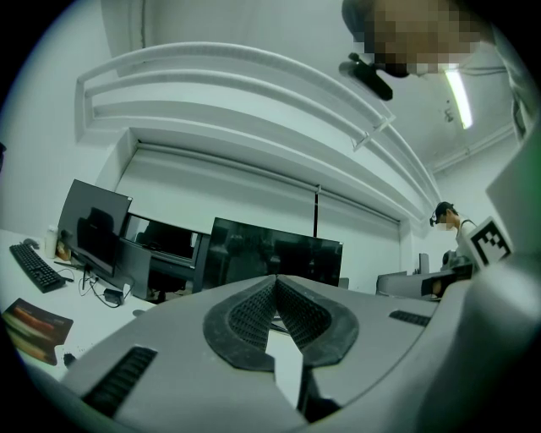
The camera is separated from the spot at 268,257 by 472 mm.
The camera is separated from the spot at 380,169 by 1121 mm.
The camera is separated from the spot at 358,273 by 1109 mm.
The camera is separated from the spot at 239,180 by 957 mm.
